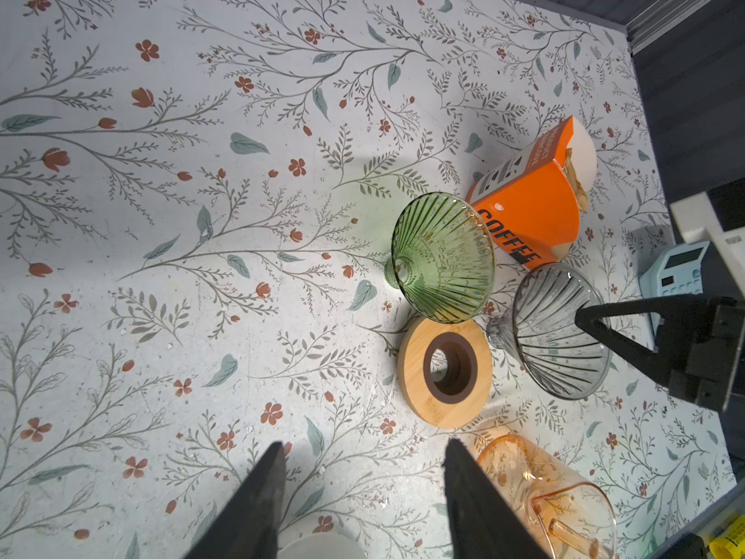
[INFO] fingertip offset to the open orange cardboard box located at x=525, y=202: right by 15.5 cm, up by 1.6 cm and forward by 23.0 cm
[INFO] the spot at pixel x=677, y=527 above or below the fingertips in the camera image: below
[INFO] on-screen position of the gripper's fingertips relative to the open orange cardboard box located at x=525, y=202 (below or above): below
